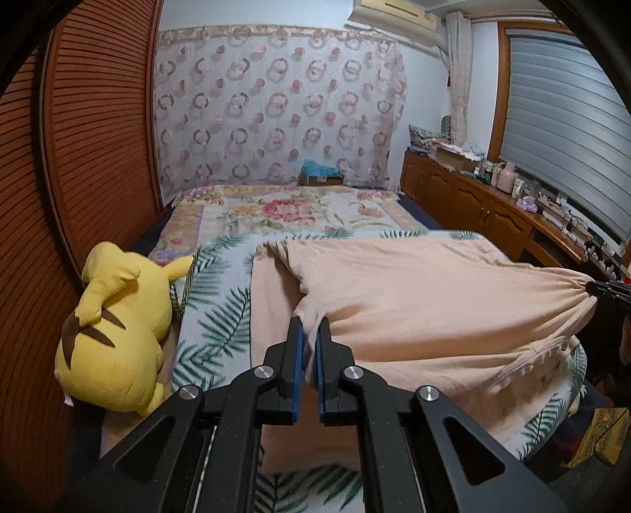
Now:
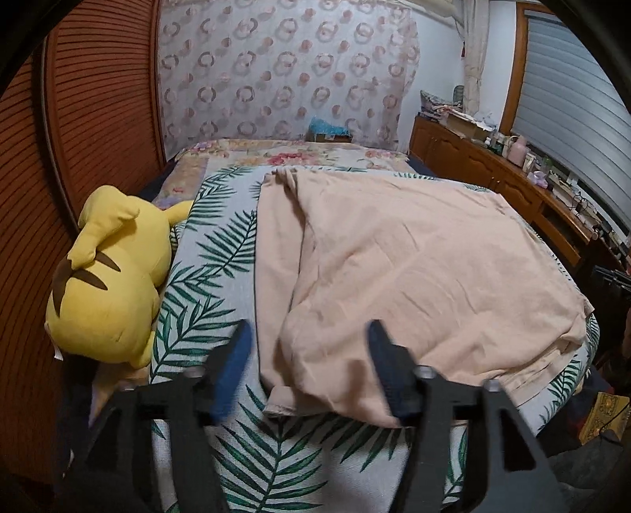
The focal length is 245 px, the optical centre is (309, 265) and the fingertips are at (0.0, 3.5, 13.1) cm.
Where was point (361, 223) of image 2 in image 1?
[348, 294]
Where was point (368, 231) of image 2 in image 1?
[356, 303]
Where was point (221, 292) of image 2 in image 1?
[223, 370]
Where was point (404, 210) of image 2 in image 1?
[389, 275]
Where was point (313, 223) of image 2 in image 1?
[303, 298]
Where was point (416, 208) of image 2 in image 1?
[401, 272]
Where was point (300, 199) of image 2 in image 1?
[291, 270]
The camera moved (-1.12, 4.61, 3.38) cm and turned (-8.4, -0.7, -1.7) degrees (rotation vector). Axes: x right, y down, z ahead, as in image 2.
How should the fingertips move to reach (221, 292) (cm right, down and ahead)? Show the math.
In image 1: (223, 370)
Lens distortion: too large to triangulate
Depth by eye ≈ 19.4 cm
Right of the camera ≈ -7.4 cm
Down from the camera ≈ 2.2 cm
From the fingertips = (right, down, depth) − fingertips = (-7.4, 2.2, 19.4) − (0.0, 3.5, 13.1) = (-7.4, -1.3, 6.3) cm
Between the fingers? no
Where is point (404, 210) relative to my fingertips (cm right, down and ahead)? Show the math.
In image 1: (389, 275)
Lens distortion: too large to triangulate
Depth by eye ≈ 28.2 cm
Right of the camera ≈ 11.8 cm
Down from the camera ≈ -6.9 cm
From the fingertips = (right, down, depth) − fingertips = (11.8, -6.9, 28.2) − (0.0, 3.5, 13.1) = (11.8, -10.4, 15.1) cm
Between the fingers? no
